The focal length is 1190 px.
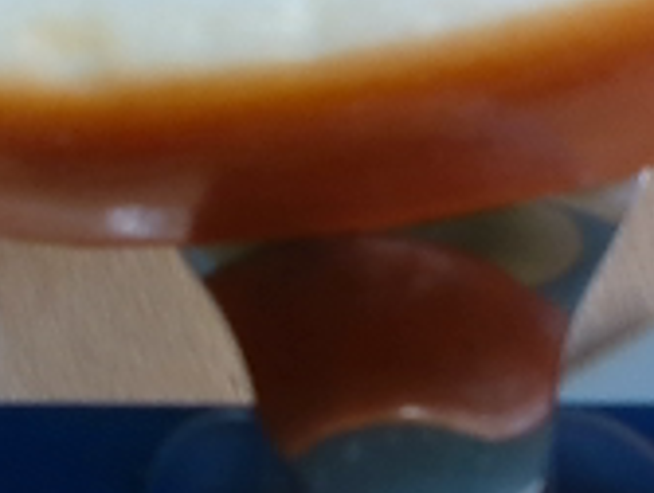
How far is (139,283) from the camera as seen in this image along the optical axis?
38.5 centimetres

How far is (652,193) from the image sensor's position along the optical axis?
0.390 metres

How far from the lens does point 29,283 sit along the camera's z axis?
0.386 meters

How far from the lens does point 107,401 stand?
0.376m

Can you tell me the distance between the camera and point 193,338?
380 mm

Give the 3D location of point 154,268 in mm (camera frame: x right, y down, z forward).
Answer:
(-56, 7, 386)

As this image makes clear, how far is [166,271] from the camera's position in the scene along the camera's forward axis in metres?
0.386

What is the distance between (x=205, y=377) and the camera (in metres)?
0.377

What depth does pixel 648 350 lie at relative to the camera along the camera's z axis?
0.329 metres

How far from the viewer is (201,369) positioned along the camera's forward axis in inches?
14.87

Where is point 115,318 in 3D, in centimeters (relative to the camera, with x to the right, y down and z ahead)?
(-6.8, 2.3, 38.2)
